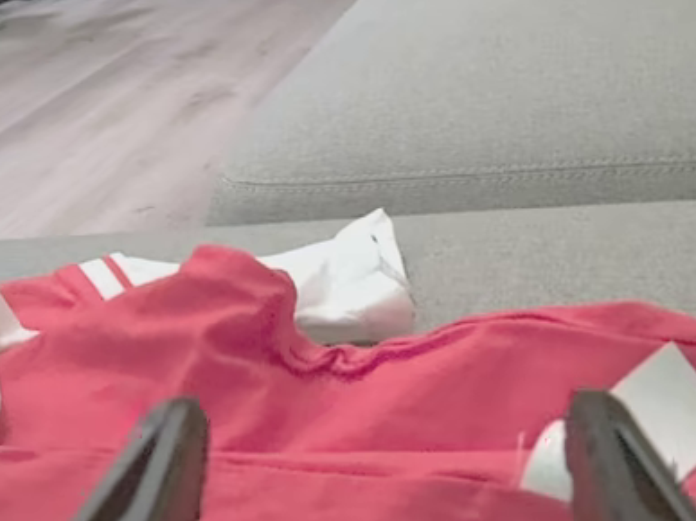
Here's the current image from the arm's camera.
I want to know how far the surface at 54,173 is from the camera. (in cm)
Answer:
176.4cm
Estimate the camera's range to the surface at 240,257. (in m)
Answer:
0.243m
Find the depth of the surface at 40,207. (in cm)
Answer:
160.4cm
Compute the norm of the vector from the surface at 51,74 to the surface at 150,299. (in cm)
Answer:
248.0cm
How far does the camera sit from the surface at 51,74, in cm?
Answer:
254.4cm
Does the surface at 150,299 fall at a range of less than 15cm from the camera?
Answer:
no
